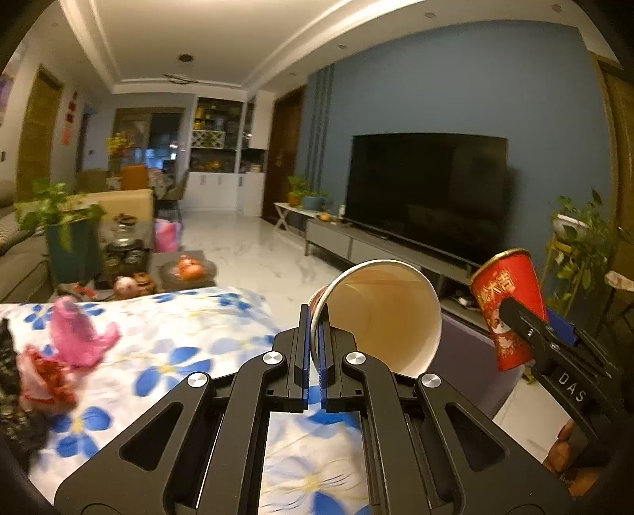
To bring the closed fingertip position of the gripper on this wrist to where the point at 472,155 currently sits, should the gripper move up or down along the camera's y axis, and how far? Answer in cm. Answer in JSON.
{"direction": "up", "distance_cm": 64.4}

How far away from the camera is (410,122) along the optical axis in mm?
1719

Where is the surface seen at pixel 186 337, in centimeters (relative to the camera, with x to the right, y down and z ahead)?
(-17.0, 11.2, 27.3)

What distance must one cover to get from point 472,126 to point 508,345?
70.37 inches

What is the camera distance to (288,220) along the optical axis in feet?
11.252

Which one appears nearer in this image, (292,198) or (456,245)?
(456,245)

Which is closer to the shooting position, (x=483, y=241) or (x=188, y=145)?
(x=483, y=241)

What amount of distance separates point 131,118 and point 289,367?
17.541 feet

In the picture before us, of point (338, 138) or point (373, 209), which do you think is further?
point (338, 138)

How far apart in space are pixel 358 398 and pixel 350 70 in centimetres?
307.3

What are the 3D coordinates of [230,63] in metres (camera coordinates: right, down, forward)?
(-1.343, -2.993, 2.775)

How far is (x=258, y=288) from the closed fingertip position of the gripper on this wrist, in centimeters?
162.6

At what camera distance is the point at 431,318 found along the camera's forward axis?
12.4 centimetres

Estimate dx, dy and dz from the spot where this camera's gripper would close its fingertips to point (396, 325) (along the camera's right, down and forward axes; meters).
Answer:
(0.051, 0.011, 0.010)

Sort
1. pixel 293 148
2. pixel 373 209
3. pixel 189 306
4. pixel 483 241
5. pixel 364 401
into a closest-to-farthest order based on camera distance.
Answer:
pixel 364 401 → pixel 189 306 → pixel 483 241 → pixel 373 209 → pixel 293 148

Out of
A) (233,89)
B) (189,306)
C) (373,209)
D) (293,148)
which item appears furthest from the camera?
(233,89)

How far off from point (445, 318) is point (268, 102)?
469.5 centimetres

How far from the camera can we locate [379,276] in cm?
13.1

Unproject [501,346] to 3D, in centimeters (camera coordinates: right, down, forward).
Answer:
(13.8, 7.0, 13.0)

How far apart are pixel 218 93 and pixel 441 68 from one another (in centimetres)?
414.8

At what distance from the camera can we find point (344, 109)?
237.6 centimetres

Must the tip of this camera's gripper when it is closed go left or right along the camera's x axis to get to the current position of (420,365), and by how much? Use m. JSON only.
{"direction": "right", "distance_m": 0.061}

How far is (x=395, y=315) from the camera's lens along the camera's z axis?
141mm

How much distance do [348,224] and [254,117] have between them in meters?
3.082

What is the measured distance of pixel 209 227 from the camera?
3237mm

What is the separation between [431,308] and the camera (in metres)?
0.123

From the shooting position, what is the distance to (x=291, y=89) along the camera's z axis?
3393 mm
